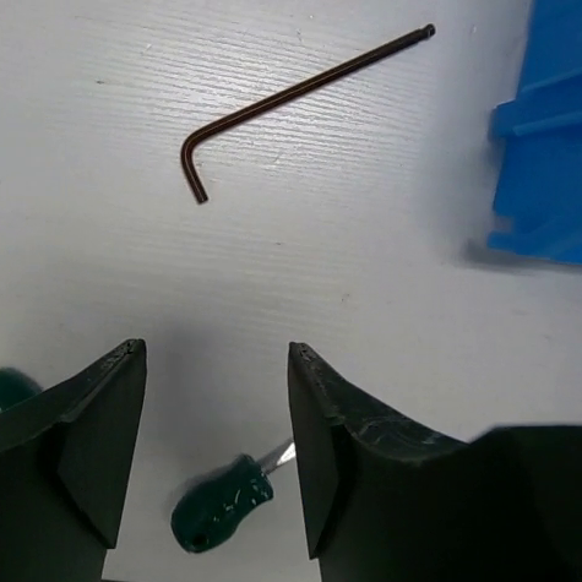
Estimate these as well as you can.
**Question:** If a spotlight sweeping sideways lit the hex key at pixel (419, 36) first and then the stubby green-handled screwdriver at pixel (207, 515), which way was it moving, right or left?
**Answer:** left

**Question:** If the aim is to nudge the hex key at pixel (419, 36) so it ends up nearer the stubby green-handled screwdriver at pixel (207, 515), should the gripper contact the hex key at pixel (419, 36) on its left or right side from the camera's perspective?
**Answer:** right

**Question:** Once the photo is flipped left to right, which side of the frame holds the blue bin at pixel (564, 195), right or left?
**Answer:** left

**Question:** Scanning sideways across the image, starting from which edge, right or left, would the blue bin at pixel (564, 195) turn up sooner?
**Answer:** right

